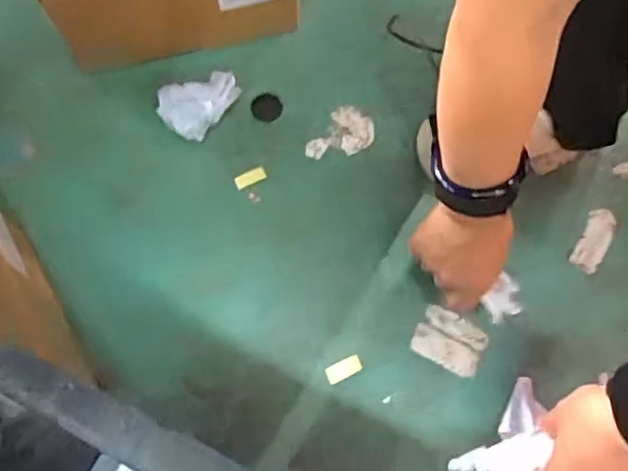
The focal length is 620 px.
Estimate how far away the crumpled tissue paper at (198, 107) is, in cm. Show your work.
Edges: (156, 97), (239, 97)
Actual span ≈ 9.6 cm
Span in pixels = 239 - 156 = 83 px
Distance = focal length * actual span / span in pixels = 620 * 9.6 / 83 = 71.7 cm
